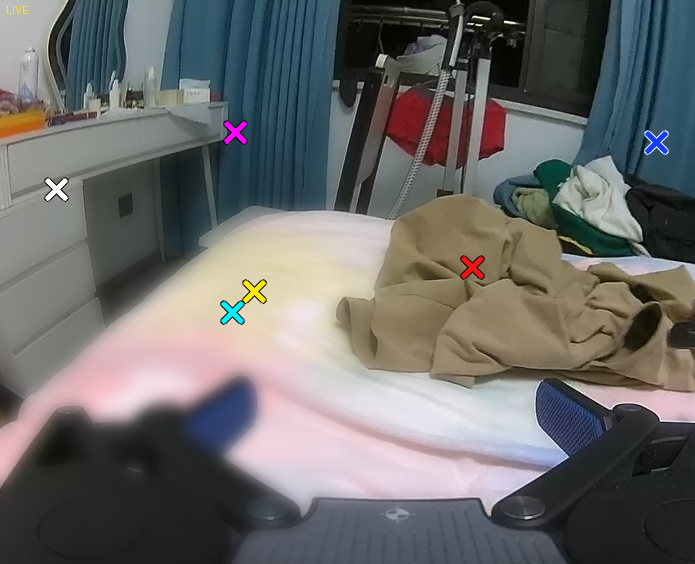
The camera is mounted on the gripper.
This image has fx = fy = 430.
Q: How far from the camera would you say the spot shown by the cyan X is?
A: Around 46.4 centimetres.
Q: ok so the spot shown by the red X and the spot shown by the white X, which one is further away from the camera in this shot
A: The spot shown by the white X.
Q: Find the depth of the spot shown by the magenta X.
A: Around 198.6 centimetres.
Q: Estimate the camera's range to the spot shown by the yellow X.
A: Around 50.0 centimetres.
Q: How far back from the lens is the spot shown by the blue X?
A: Around 137.0 centimetres.
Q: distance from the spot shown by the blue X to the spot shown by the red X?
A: Around 151.7 centimetres.
